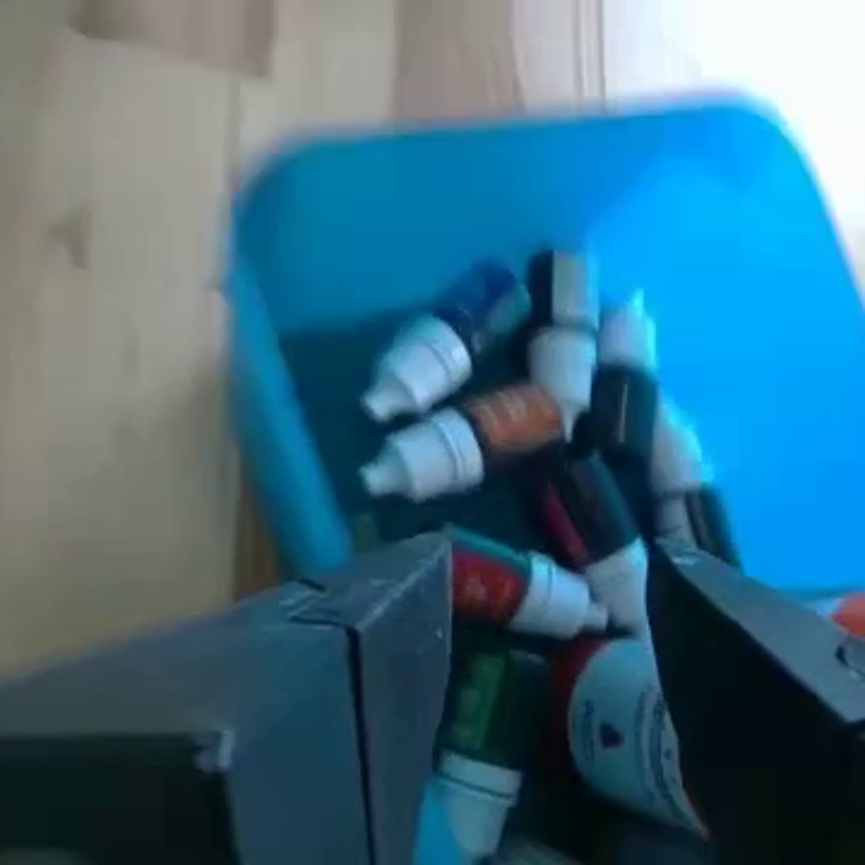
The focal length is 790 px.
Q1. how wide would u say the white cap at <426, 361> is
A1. Best guess: 1.5 cm.

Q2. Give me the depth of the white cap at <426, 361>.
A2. Roughly 17.4 cm from the viewpoint.

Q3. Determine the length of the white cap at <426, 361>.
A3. That's around 2.6 cm.

